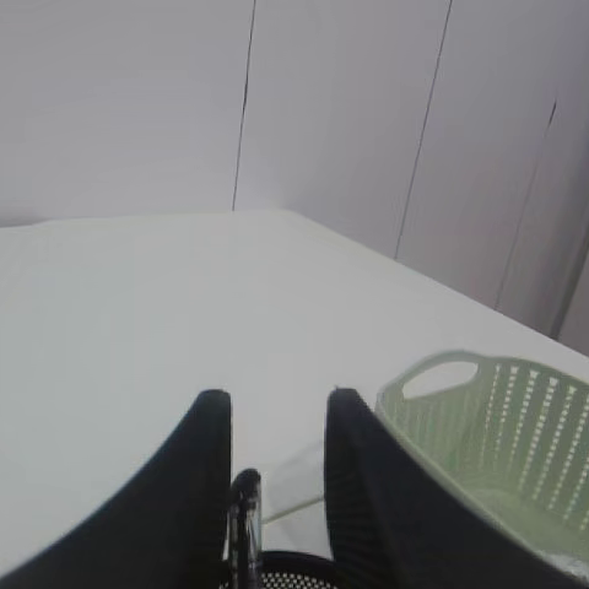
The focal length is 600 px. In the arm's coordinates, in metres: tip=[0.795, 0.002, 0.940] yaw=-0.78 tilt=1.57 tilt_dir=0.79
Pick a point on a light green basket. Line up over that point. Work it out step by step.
Light green basket: at (552, 459)
Going straight down, the gripper lands: below the image
Error right in the image ≈ 0.202 m
Error up in the image ≈ 0.220 m
Image right, in the arm's axes = (cos(yaw), sin(yaw)) = (cos(-0.78), sin(-0.78)) = (0.711, -0.703)
Image up, in the arm's axes = (-sin(yaw), cos(yaw)) = (0.703, 0.711)
Move = error right × image right + error up × image up = 0.202 × (0.711, -0.703) + 0.220 × (0.703, 0.711) = (0.298, 0.014) m
Goal = tip + move = (0.795, 0.002) + (0.298, 0.014) = (1.093, 0.016) m
Length of the move = √(0.298² + 0.014²) = 0.298 m
Lined up already (within 0.02 m)? 0.298 ≥ 0.02, so no
